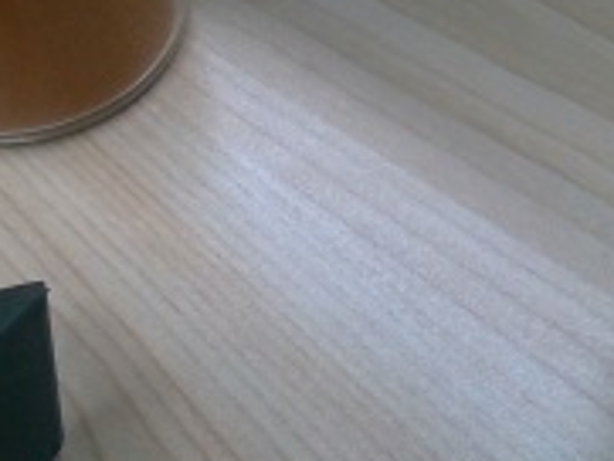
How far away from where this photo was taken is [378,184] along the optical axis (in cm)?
10.6

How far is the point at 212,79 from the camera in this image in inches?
4.59

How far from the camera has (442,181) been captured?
0.106 meters

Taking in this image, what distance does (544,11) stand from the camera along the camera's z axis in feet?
0.407

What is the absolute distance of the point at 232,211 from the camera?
0.103 metres

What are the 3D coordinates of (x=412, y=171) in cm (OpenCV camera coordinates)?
(1.5, -0.8, 10.7)

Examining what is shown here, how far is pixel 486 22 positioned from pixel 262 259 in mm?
57

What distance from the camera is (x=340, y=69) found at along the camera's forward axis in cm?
11.8

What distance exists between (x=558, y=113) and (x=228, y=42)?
0.173ft

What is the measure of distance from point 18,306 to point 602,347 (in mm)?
69

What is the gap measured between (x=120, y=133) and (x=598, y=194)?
0.070 m

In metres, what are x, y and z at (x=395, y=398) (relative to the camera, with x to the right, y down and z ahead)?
(0.011, 0.020, 0.089)

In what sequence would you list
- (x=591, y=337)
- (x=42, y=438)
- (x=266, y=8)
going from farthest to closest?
(x=266, y=8) → (x=591, y=337) → (x=42, y=438)

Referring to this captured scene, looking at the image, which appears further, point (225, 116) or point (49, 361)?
point (225, 116)

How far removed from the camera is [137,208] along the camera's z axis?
10.4 cm

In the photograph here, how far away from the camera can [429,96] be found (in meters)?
0.114

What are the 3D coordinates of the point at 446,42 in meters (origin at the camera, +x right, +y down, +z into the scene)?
(0.022, -0.030, 0.120)

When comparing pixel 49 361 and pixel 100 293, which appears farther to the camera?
pixel 100 293

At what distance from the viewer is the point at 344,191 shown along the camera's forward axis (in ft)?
0.345

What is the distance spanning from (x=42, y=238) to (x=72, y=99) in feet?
0.067

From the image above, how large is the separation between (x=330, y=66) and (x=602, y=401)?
6.4 centimetres

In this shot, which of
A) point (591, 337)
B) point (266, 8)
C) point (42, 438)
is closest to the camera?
point (42, 438)
